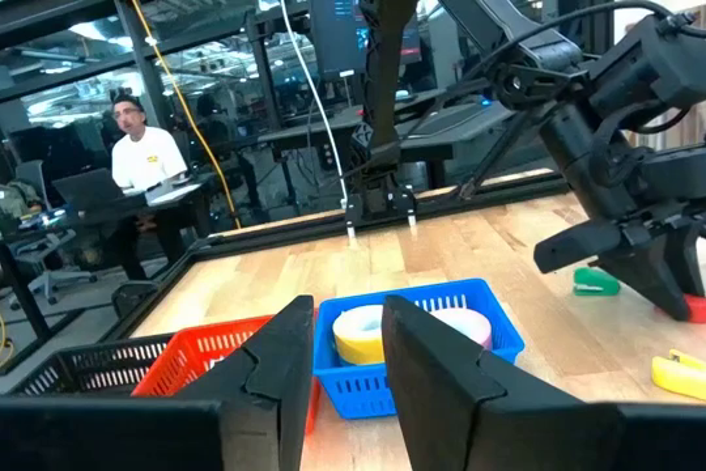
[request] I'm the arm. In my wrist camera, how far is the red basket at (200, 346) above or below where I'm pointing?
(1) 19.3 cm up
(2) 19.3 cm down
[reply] (2)
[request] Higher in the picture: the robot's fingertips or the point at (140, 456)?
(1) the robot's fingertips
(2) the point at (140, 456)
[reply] (1)
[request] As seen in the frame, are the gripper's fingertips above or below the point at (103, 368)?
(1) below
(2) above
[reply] (2)
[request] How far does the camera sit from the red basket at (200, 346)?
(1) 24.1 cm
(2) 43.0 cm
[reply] (2)
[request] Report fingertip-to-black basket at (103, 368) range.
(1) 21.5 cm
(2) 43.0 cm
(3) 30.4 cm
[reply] (2)
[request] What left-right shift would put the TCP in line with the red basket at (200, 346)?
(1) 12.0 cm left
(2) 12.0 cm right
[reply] (1)
